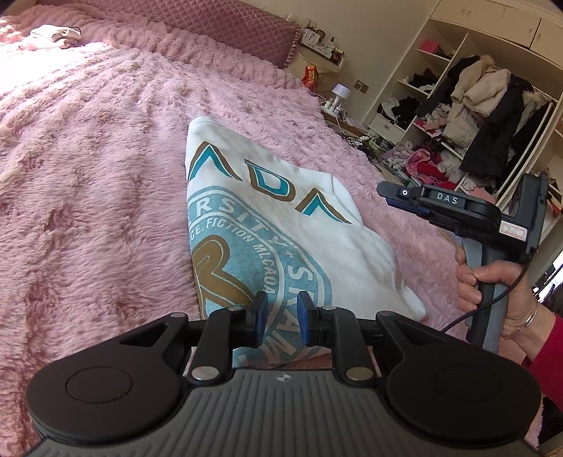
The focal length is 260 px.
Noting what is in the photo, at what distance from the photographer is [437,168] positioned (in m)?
1.901

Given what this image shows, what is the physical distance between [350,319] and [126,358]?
3.06 inches

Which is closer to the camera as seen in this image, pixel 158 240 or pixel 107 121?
pixel 158 240

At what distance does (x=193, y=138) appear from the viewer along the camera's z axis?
316 millimetres

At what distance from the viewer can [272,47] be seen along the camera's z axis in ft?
5.102

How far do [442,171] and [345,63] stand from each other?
1325 mm

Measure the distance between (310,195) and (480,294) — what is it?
0.811 feet

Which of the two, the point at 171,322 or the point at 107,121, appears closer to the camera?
the point at 171,322

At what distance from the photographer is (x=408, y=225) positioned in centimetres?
53.6

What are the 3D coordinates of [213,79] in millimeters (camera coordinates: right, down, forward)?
(-286, -639, 931)

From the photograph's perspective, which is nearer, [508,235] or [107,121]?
[508,235]

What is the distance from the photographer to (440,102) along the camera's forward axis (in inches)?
75.20

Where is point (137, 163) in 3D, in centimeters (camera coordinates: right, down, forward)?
(-16.4, -7.9, 25.8)

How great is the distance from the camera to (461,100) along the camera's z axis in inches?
62.67

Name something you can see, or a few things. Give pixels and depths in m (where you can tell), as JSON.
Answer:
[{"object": "pink fluffy bed cover", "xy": [88, 176], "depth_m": 0.205}, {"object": "white shirt", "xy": [282, 225]}]

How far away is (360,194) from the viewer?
1.738 feet

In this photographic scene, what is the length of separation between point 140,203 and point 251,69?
139.2 cm

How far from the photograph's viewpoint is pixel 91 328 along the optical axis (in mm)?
122
